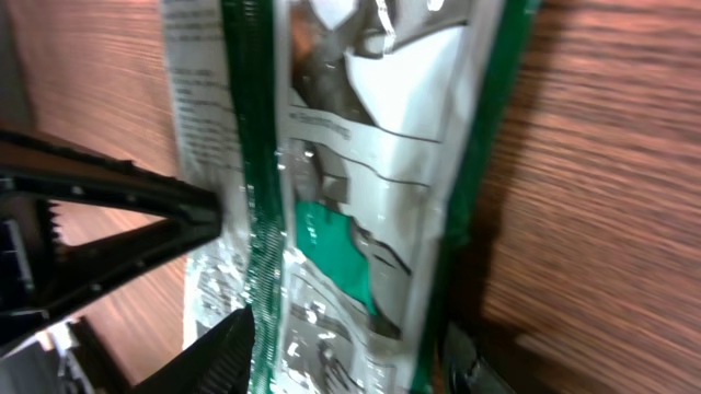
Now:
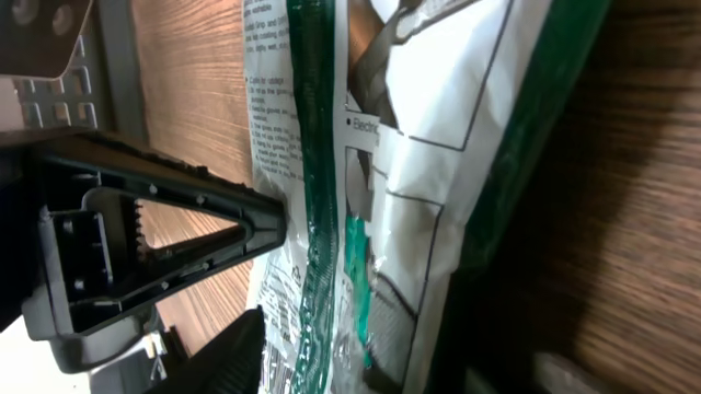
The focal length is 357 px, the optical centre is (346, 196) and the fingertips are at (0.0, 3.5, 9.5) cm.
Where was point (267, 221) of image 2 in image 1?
[203, 214]
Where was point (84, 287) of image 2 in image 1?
[3, 299]
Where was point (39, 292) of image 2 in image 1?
out of view
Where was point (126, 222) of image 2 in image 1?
[43, 225]
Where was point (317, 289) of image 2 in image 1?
[261, 273]
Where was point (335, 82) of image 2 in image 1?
[276, 79]
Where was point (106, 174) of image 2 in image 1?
[20, 178]
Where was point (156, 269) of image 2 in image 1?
[86, 271]
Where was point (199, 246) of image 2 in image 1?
[129, 244]
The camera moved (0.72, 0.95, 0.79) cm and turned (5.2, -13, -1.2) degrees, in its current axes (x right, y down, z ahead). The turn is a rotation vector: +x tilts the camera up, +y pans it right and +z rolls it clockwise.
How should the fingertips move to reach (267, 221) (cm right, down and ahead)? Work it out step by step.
Same point in image 1: (203, 214)
Lens distortion: small
With the camera's turn undone = (203, 214) rotated by (-5.2, 13, 1.2) degrees = (289, 243)
Disparity in x = 289 - 267 = 22 px
Pixels from centre = 289 - 346 = -57 px
Depth = (focal length · move right - pixels from centre · move ahead) / disparity = (357 · 0.72 - (-57) · 0.79) / 22 = (257.04 - (-45.03)) / 22 = 302.07 / 22 = 13.7 cm
Right of the camera = (x - centre x) · depth / focal length = (267 - 346) · 13.7 / 357 = -3.0 cm
Down from the camera = (y - centre y) · depth / focal length = (221 - 196) · 13.7 / 357 = 1.0 cm
Offset = (right, down, depth) - fingertips = (-3.0, 1.0, 13.7) - (0.0, 3.5, 9.5) = (-3.0, -2.5, 4.2) cm
Would the fingertips close on that exact spot? no
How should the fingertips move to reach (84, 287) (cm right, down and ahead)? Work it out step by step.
Same point in image 1: (3, 299)
Lens distortion: small
With the camera's turn undone = (3, 299) rotated by (-5.2, 13, 1.2) degrees = (124, 310)
Disparity in x = 124 - 84 = 40 px
Pixels from centre = 124 - 346 = -222 px
Depth = (focal length · move right - pixels from centre · move ahead) / disparity = (357 · 0.72 - (-222) · 0.79) / 40 = (257.04 - (-175.38)) / 40 = 432.42 / 40 = 10.8 cm
Right of the camera = (x - centre x) · depth / focal length = (84 - 346) · 10.8 / 357 = -7.9 cm
Down from the camera = (y - centre y) · depth / focal length = (287 - 196) · 10.8 / 357 = 2.8 cm
Offset = (right, down, depth) - fingertips = (-7.9, 2.8, 10.8) - (0.0, 3.5, 9.5) = (-7.9, -0.7, 1.3) cm
Would the fingertips close on that exact spot? no
